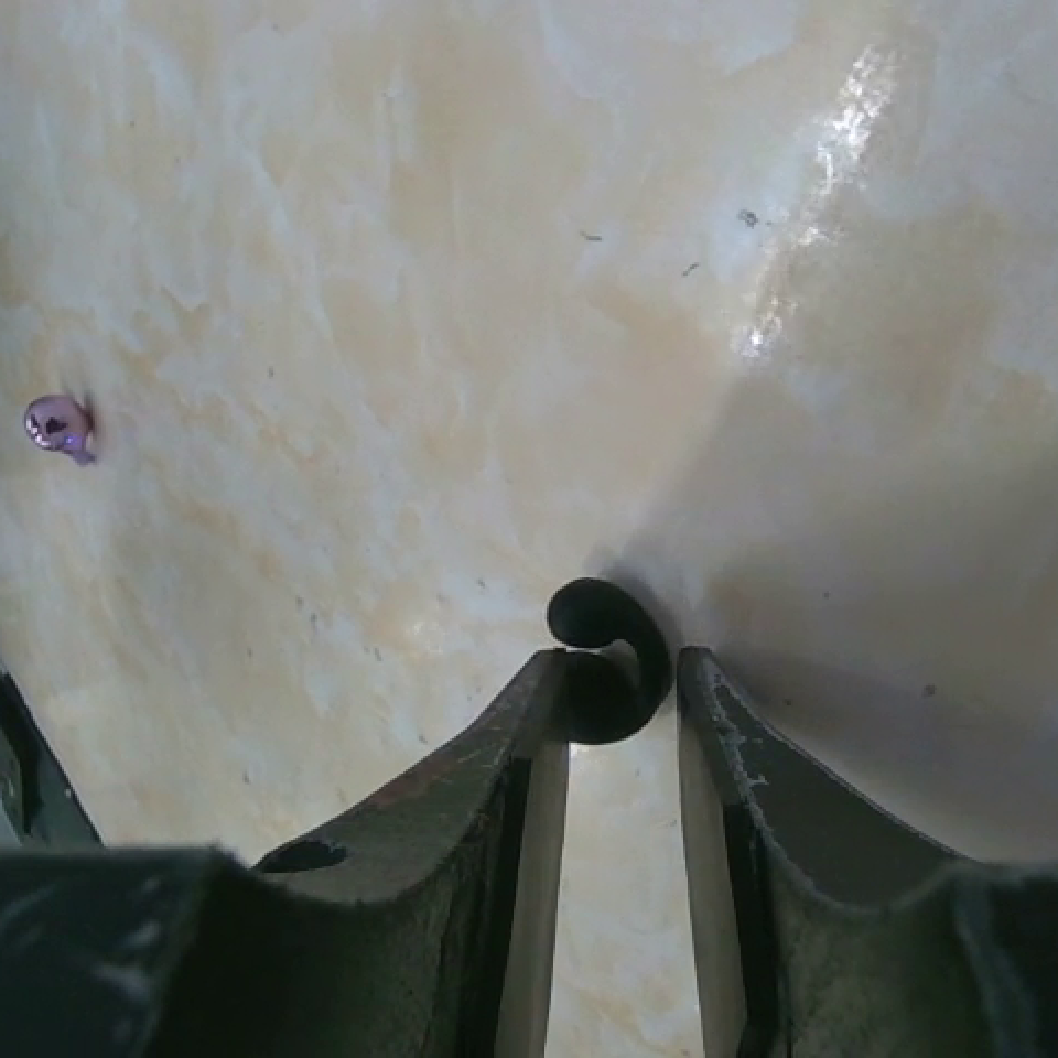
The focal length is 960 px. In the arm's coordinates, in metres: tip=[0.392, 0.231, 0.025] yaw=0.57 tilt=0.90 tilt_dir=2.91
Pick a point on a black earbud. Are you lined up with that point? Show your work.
Black earbud: at (611, 657)
Spot straight below the gripper: (645, 658)
Gap right in the picture ≈ -0.006 m
Gap up in the picture ≈ -0.001 m
Picture right, in the arm's axes = (cos(yaw), sin(yaw)) = (cos(0.57), sin(0.57)) = (0.842, 0.540)
Picture up, in the arm's axes = (-sin(yaw), cos(yaw)) = (-0.540, 0.842)
Move = gap right * picture right + gap up * picture up = -0.006 * (0.842, 0.540) + (-0.001) * (-0.540, 0.842) = (-0.005, -0.004) m
Goal = tip + move = (0.392, 0.231) + (-0.005, -0.004) = (0.387, 0.227) m
Distance to move = sqrt((-0.005)^2 + (-0.004)^2) = 0.006 m
Lined up (within 0.02 m)? 0.006 < 0.02, so yes
